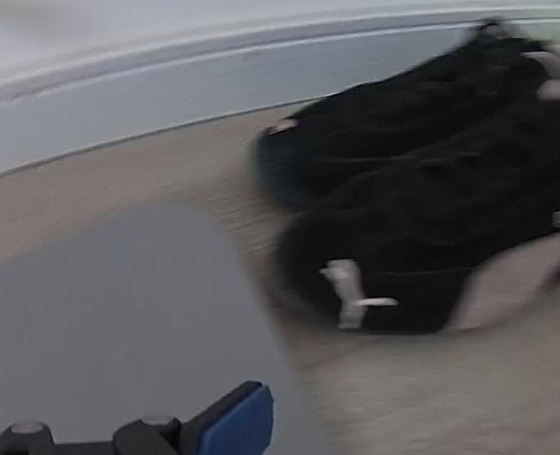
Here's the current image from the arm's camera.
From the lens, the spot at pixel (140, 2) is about 0.34 metres away.
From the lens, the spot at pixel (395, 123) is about 0.32 metres away.
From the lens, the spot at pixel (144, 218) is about 0.30 metres away.
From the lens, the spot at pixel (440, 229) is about 0.27 metres away.
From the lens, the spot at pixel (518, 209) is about 0.27 metres away.
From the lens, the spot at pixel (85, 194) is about 0.35 metres away.
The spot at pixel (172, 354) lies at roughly 0.26 metres from the camera.
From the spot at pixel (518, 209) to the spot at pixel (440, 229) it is 0.04 metres.
